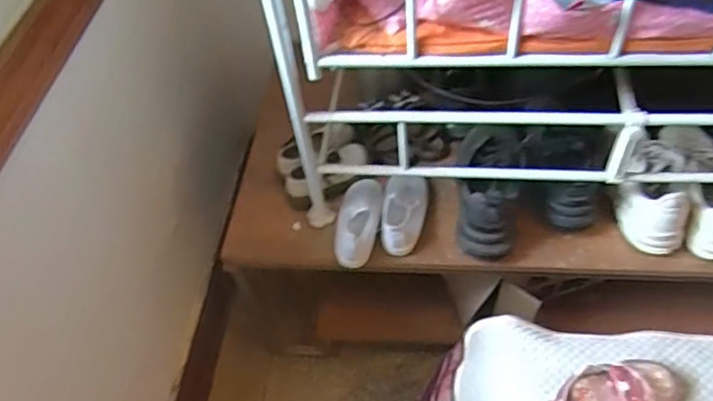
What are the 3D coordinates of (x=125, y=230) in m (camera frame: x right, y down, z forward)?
(-0.460, 0.060, 1.211)

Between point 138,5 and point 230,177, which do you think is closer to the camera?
point 138,5

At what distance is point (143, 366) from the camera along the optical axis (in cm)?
122.8

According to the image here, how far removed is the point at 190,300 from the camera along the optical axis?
1.333 m

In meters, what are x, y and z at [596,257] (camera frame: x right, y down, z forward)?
(0.417, 0.099, 1.015)

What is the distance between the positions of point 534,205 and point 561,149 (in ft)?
0.359

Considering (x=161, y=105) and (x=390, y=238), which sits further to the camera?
(x=161, y=105)

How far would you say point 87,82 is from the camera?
43.58 inches

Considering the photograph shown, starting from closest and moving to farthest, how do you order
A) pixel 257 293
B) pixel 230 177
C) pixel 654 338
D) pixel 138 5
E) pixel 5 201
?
1. pixel 654 338
2. pixel 5 201
3. pixel 138 5
4. pixel 230 177
5. pixel 257 293

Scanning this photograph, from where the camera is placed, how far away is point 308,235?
1121 mm

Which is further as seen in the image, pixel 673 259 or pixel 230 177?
pixel 230 177

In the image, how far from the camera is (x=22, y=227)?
103.1cm

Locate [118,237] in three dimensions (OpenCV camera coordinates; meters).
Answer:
(-0.470, 0.073, 1.197)

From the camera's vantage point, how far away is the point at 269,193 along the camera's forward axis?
1.185m

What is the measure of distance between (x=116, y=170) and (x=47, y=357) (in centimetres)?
36.5

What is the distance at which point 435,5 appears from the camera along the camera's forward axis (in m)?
0.749

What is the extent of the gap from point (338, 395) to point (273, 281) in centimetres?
33.5

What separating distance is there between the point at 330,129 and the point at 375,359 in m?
0.588

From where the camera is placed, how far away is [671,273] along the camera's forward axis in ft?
3.369

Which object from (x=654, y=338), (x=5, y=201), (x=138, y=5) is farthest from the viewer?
(x=138, y=5)

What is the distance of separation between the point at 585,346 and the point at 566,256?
0.239 meters

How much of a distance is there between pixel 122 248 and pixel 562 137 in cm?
86.7

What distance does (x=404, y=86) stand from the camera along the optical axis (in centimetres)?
123.6
